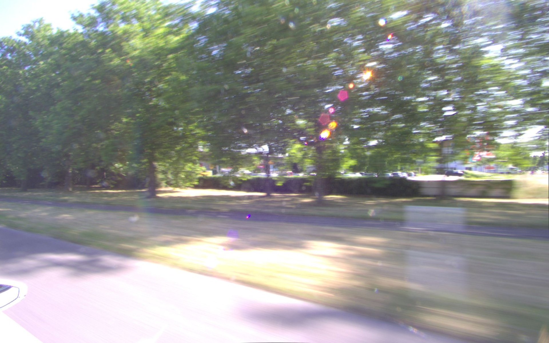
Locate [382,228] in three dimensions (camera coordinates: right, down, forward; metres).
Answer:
(3.36, 1.55, 8.73)

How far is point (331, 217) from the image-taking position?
36.5 feet

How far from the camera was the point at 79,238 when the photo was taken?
7073 mm

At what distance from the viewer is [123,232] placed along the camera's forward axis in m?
7.25

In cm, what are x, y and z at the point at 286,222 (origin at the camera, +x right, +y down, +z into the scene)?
(40, 155, 981)

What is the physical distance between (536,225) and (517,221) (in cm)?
113

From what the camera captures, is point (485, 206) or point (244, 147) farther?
point (485, 206)

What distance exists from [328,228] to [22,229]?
9.36 m

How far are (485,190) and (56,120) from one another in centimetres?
3039

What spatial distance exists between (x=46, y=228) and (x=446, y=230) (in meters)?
12.0

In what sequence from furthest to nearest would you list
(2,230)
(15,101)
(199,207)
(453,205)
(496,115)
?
(15,101)
(496,115)
(453,205)
(199,207)
(2,230)

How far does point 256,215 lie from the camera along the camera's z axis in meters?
12.2

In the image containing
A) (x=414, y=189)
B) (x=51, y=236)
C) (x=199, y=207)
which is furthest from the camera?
(x=414, y=189)

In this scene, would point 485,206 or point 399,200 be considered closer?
point 485,206

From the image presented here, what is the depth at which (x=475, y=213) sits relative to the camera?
12217 millimetres

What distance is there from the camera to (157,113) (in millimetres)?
19965

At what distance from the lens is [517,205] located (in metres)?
15.7

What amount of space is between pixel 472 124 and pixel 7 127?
37.2 meters

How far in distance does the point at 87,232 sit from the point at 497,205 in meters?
19.9

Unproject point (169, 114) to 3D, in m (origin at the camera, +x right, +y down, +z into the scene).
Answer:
(-7.49, -4.25, 20.03)

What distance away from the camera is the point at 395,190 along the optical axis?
22264 millimetres

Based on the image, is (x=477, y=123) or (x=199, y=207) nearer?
(x=199, y=207)

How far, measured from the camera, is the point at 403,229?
8.65m
